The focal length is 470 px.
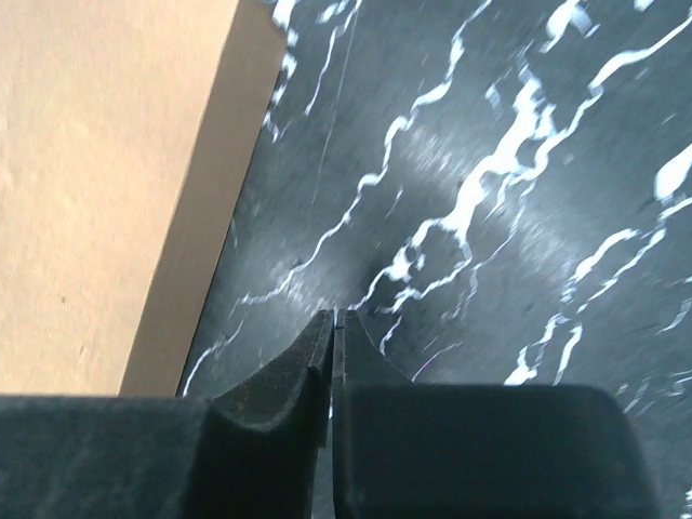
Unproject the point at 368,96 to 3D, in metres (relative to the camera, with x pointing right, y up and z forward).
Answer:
(0.009, 0.063, 0.180)

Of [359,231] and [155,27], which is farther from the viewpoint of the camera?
[359,231]

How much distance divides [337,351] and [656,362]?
143 mm

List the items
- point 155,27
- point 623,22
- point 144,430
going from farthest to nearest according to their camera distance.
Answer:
1. point 623,22
2. point 155,27
3. point 144,430

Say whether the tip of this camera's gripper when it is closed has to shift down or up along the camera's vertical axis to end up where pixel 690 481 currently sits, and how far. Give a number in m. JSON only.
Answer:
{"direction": "down", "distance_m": 0.070}

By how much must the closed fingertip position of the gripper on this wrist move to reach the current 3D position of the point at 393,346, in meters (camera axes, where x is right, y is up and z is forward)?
(0.023, -0.016, 0.042)

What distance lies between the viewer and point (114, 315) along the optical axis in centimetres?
14.9

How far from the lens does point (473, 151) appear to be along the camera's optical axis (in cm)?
17.8

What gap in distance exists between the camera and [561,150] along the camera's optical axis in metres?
0.173

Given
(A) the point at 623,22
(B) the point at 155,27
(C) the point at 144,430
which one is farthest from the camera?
(A) the point at 623,22

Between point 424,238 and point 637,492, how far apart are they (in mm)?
157

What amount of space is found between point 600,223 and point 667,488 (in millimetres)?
111

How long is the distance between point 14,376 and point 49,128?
0.082 m

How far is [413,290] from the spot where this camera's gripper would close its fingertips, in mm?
49

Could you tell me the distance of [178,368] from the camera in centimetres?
19.6

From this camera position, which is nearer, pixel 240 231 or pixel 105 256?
pixel 105 256

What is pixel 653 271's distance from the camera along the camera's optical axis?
173mm

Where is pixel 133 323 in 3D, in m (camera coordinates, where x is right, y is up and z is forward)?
(-0.067, -0.020, 0.148)

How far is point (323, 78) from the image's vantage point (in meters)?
0.182

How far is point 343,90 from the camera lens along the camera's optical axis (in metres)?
0.181

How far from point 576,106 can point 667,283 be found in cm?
7.5

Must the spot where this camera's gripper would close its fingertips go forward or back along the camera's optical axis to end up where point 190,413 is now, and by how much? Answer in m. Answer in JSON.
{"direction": "back", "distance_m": 0.117}

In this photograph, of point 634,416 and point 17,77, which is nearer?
point 17,77

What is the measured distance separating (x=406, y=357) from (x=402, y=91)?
10.5cm

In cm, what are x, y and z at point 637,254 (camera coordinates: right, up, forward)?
(11.0, 0.2, 17.4)

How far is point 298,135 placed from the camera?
0.186m

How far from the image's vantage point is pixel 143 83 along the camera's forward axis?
0.139m
